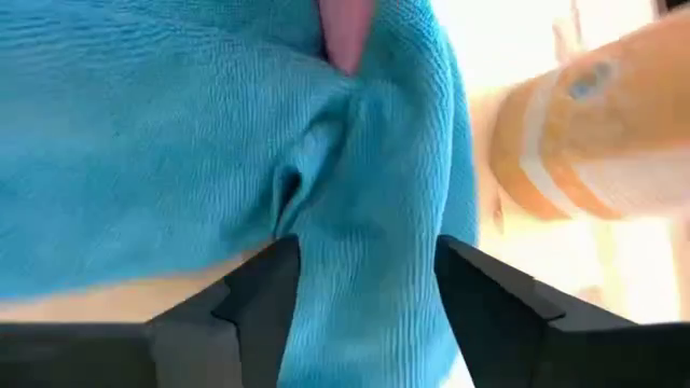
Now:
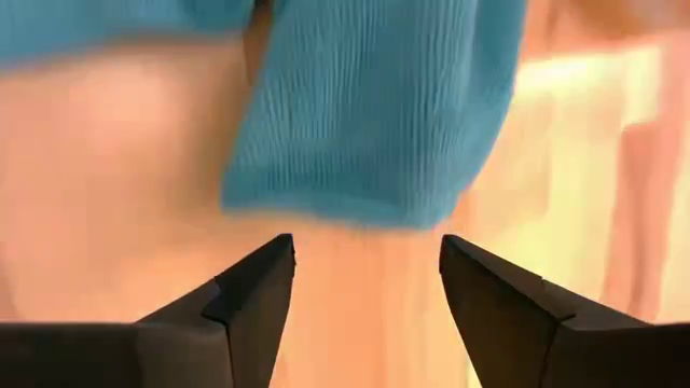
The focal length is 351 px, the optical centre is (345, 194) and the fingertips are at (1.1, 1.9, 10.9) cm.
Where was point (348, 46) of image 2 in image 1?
[343, 274]
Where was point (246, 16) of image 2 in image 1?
[263, 237]
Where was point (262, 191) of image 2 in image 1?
out of view
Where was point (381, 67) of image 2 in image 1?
[368, 290]
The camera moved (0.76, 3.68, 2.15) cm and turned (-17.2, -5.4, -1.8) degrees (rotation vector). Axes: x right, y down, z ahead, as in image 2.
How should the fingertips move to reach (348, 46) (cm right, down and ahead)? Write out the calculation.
Same point in image 1: (343, 274)
Lens distortion: small
Corrected for the turn = (343, 274) rotated by (17.2, 5.4, 1.8) degrees = (375, 168)
Disparity in y = 168 − 46 = 122 px
Pixels from centre = 168 − 194 = -26 px
Depth = (focal length × move down − pixels from centre × move ahead) / disparity = (351 × 3.68 − (-26) × 2.15) / 122 = (1291.68 − (-55.9)) / 122 = 1347.58 / 122 = 11.0 cm
Right of the camera = (x − centre x) × depth / focal length = (348 − 345) × 11.0 / 351 = 0.1 cm
Down from the camera = (y − centre y) × depth / focal length = (46 − 194) × 11.0 / 351 = -4.6 cm
From the fingertips = (right, down, depth) − fingertips = (0.1, -4.6, 11.0) − (1.1, 1.9, 10.9) = (-1.0, -6.5, 0.1) cm
If I closed now, would that point be between the fingertips? no
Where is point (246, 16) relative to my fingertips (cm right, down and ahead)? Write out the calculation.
Same point in image 1: (263, 237)
Lens distortion: small
Corrected for the turn = (263, 237) rotated by (17.2, 5.4, 1.8) degrees = (297, 129)
Disparity in y = 129 − 16 = 113 px
Pixels from centre = 129 − 194 = -65 px
Depth = (focal length × move down − pixels from centre × move ahead) / disparity = (351 × 3.68 − (-65) × 2.15) / 113 = (1291.68 − (-139.75)) / 113 = 1431.43 / 113 = 12.7 cm
Right of the camera = (x − centre x) × depth / focal length = (246 − 345) × 12.7 / 351 = -3.6 cm
Down from the camera = (y − centre y) × depth / focal length = (16 − 194) × 12.7 / 351 = -6.4 cm
From the fingertips = (right, down, depth) − fingertips = (-3.6, -6.4, 12.7) − (1.1, 1.9, 10.9) = (-4.7, -8.3, 1.8) cm
If I closed now, would that point be between the fingertips? no
